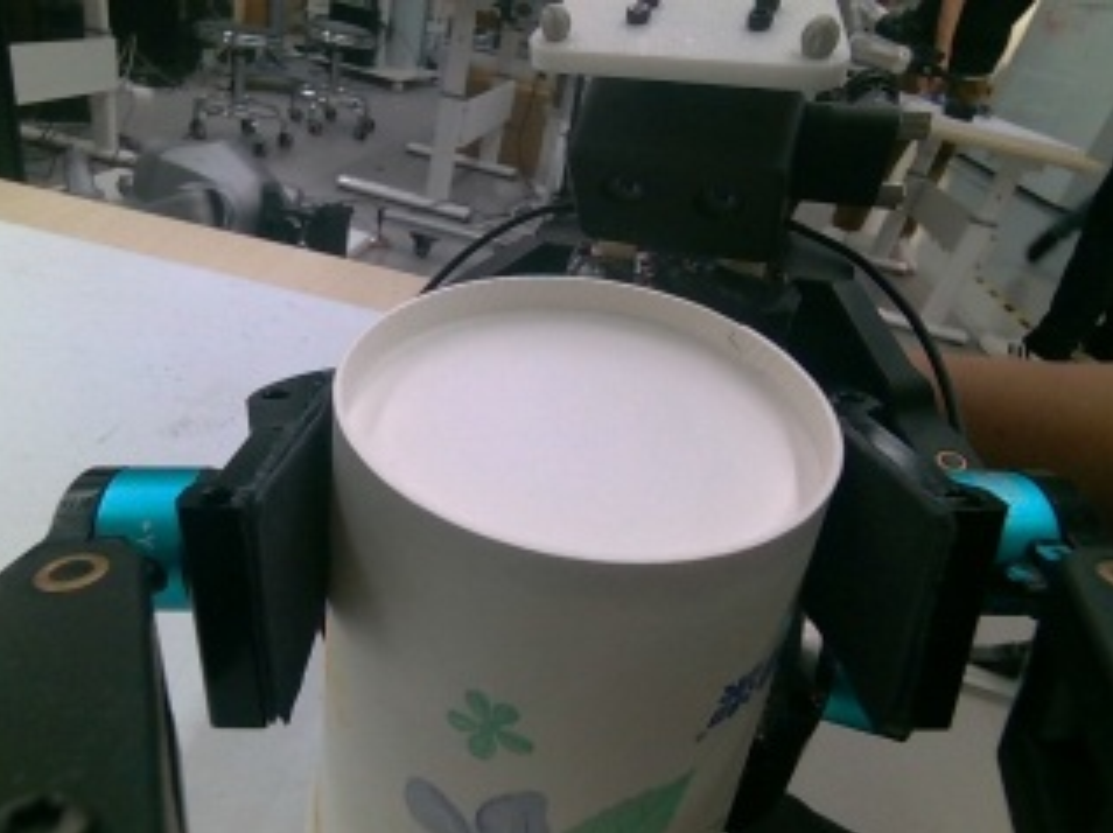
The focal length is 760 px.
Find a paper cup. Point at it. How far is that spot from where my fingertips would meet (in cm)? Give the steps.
Where the fingertips would meet: pixel (551, 469), depth: about 11.4 cm
Paper cup: pixel (586, 446), depth: about 7.3 cm
Forward = object depth - fingertip depth = 7.3 - 11.4 = -4.1 cm
Right of the fingertips: about 0.0 cm
Down from the fingertips: about -0.5 cm
Total distance = sqrt(forward^2 + right^2 + down^2) = sqrt((-4.1)^2 + 0.0^2 + (-0.5)^2) = 4.1 cm
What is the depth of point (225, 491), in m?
0.070
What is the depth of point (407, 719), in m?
0.072
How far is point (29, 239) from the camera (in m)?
0.460
